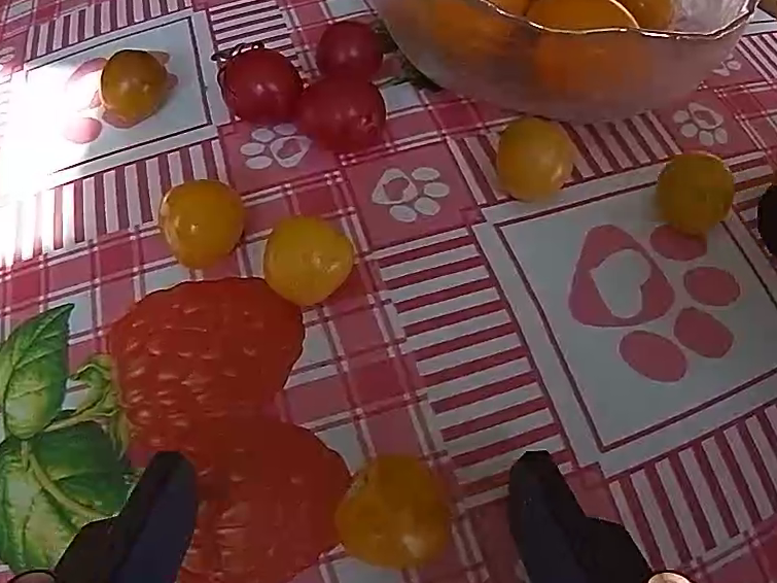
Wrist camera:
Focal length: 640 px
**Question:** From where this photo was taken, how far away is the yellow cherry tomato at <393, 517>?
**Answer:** Estimated at 10.5 cm.

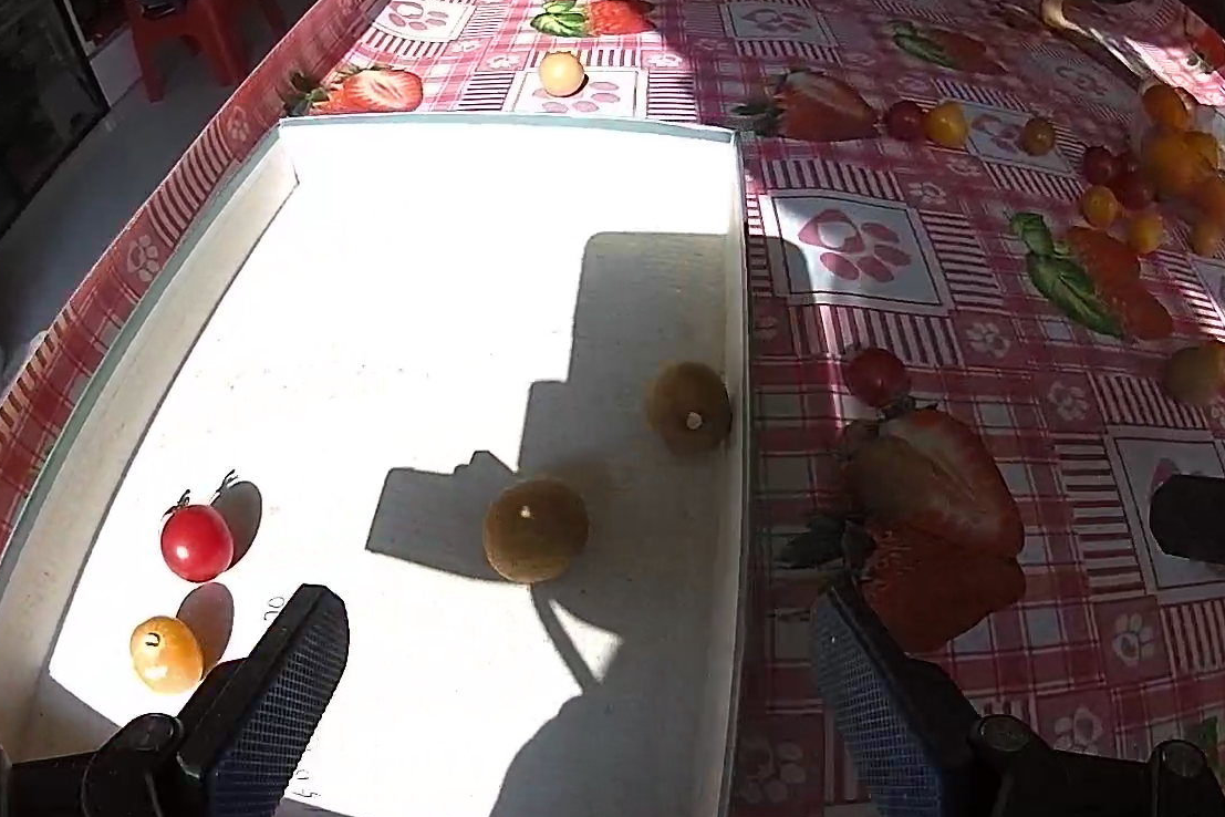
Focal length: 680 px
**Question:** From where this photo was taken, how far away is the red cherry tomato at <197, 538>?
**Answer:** Estimated at 17.0 cm.

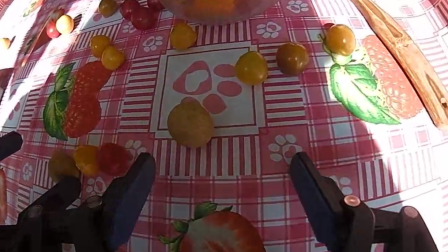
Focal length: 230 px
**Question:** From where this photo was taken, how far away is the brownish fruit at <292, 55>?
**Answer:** Estimated at 13.2 cm.

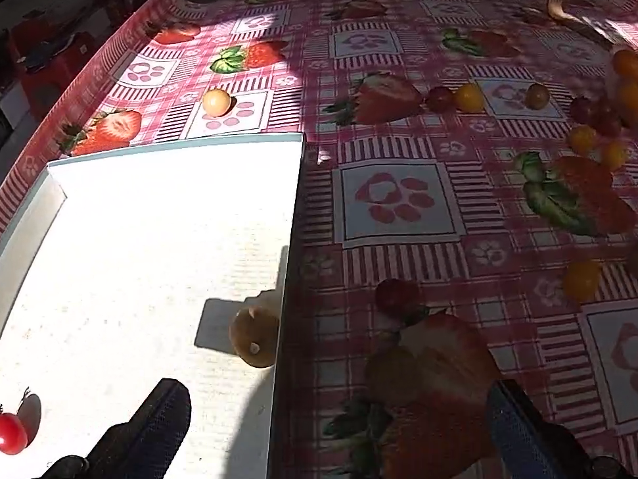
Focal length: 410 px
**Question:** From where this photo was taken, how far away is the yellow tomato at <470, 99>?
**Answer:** Estimated at 28.2 cm.

